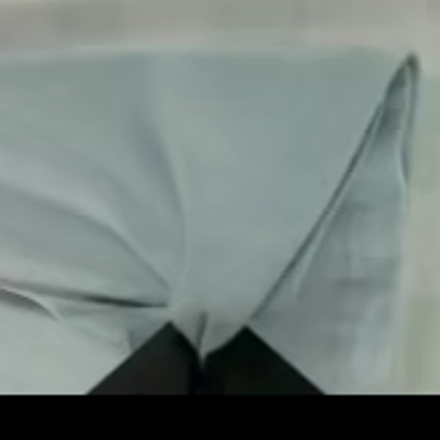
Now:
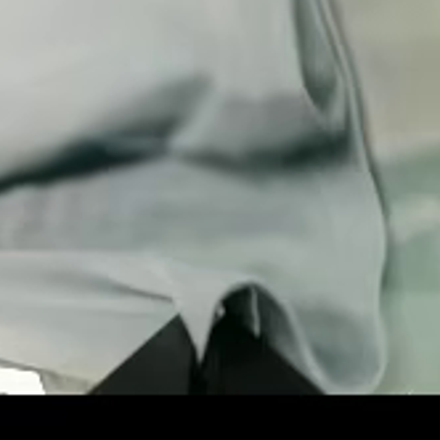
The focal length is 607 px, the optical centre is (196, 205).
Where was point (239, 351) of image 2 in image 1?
on the gripper
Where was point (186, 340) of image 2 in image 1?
on the gripper
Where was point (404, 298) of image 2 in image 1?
out of view
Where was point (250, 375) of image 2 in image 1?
on the gripper
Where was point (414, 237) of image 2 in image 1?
out of view
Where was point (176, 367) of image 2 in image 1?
on the gripper
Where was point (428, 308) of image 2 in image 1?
out of view
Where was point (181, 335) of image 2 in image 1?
on the gripper
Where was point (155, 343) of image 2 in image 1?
on the gripper
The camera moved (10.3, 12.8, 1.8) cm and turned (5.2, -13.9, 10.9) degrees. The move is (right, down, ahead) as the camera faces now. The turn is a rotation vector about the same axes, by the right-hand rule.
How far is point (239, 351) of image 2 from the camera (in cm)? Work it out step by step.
In image 1: it moves with the camera, so can't triangulate
Estimated depth ≈ 15.4 cm
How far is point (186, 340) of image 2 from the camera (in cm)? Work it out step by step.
In image 1: it moves with the camera, so can't triangulate
Estimated depth ≈ 16.3 cm
